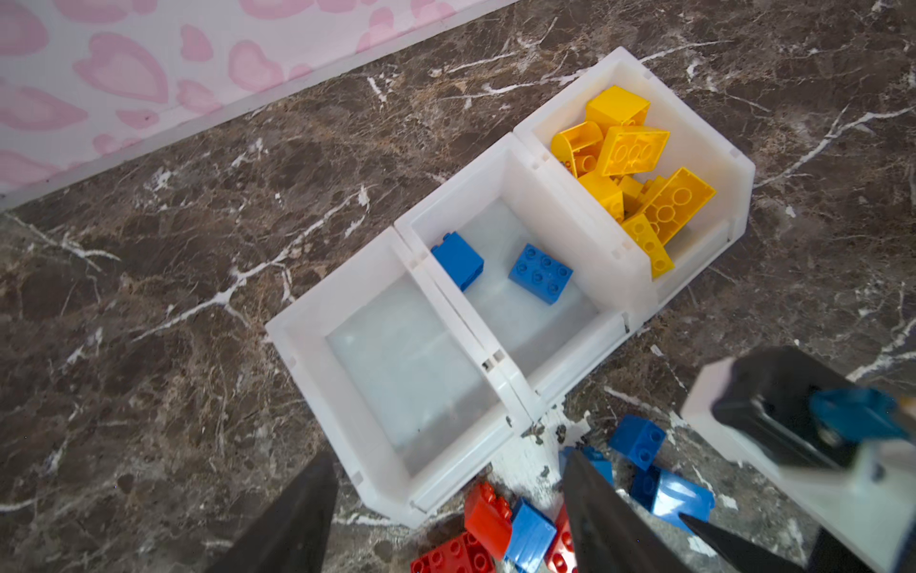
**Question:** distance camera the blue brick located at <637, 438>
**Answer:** 9.5 in

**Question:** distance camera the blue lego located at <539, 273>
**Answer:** 11.4 in

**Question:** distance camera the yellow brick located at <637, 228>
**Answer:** 10.1 in

